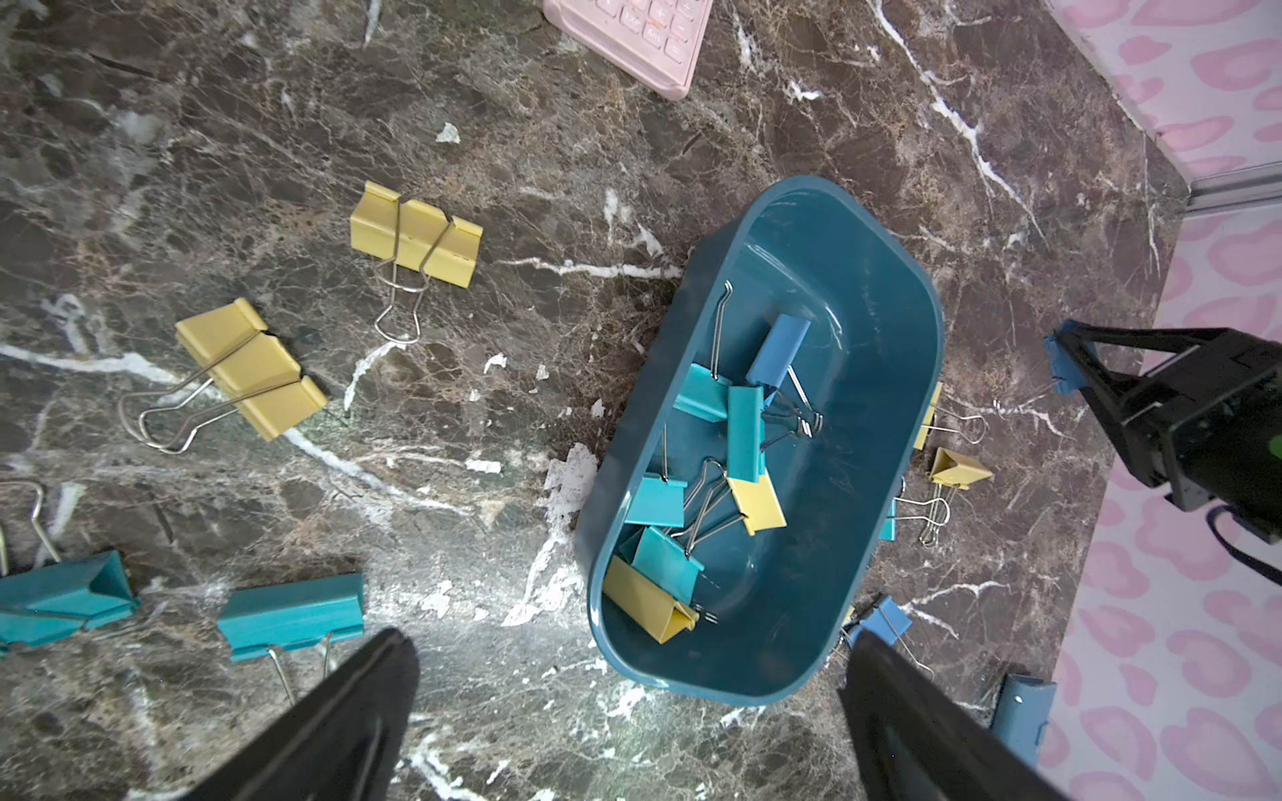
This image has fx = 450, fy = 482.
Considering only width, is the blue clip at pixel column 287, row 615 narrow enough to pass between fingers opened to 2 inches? yes
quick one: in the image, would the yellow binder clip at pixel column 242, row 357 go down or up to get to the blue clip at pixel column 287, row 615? down
